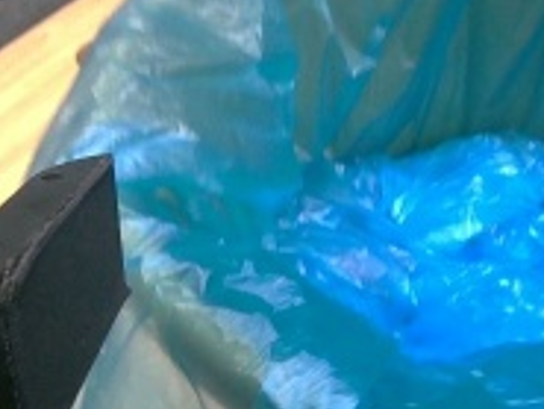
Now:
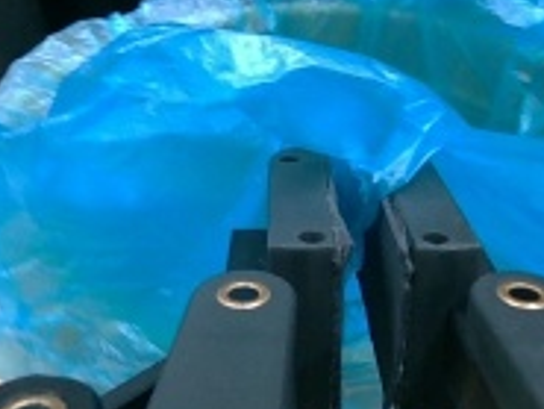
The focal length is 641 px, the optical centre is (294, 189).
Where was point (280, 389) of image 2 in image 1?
on the gripper
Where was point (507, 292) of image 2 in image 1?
on the gripper
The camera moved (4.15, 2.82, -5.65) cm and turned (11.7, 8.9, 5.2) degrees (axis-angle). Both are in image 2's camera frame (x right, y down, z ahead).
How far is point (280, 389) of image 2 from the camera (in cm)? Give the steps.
Same point in image 1: it moves with the camera, so can't triangulate
Depth ≈ 6.0 cm
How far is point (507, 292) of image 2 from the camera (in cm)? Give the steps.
Same point in image 1: it moves with the camera, so can't triangulate
Depth ≈ 7.4 cm
